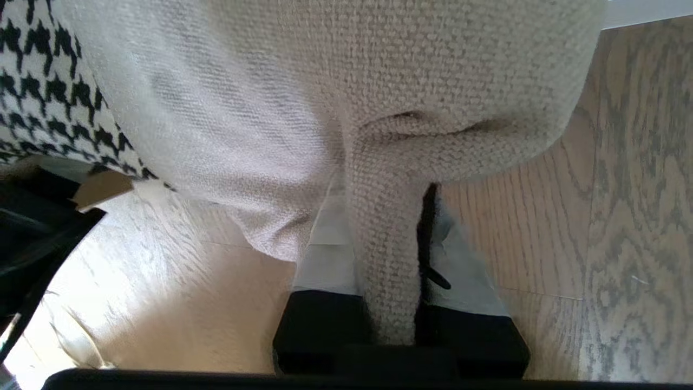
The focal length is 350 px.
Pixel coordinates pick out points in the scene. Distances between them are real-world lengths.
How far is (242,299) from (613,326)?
1.594 ft

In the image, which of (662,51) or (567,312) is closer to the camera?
(662,51)

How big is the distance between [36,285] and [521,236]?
1.266 ft

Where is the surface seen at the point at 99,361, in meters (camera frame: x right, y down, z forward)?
(-0.928, 0.616, 1.278)

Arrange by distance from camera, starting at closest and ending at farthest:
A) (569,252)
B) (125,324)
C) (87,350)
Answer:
(569,252), (125,324), (87,350)

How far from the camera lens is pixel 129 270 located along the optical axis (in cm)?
75.2

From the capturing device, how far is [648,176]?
23.8 centimetres

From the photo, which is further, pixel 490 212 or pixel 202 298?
pixel 202 298

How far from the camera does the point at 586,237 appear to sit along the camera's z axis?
0.277 m

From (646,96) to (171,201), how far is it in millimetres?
582

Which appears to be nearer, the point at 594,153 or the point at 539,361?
the point at 594,153

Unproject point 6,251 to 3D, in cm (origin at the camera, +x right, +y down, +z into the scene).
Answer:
(-22.7, 3.7, 22.9)

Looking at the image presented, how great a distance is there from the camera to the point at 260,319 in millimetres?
563

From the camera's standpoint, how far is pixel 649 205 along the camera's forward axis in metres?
0.245

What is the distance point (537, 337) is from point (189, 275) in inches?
21.47

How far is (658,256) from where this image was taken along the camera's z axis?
0.838 ft

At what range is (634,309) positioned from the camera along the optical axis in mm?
279

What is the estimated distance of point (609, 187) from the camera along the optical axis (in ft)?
0.832

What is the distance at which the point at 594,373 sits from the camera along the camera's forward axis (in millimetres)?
322

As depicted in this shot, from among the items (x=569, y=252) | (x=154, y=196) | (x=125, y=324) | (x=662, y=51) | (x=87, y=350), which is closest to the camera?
(x=662, y=51)

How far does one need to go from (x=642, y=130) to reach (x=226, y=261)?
1.699 ft

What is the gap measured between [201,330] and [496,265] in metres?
0.605

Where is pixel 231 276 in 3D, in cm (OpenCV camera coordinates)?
(-18.5, 12.8, 54.9)
